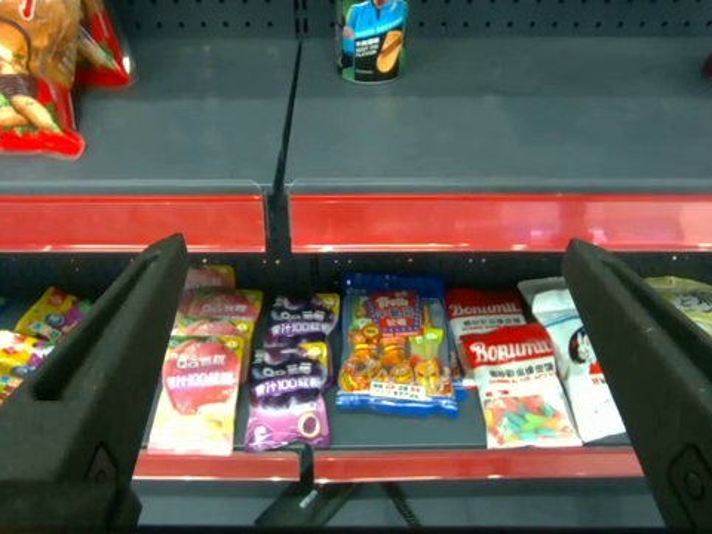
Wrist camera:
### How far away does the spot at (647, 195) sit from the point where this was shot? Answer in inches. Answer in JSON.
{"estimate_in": 13.0}

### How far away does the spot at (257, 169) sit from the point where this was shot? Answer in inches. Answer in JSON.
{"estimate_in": 13.4}

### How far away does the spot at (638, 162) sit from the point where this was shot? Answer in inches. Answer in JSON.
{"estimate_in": 13.8}

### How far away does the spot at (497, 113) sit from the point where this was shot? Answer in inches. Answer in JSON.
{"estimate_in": 16.0}

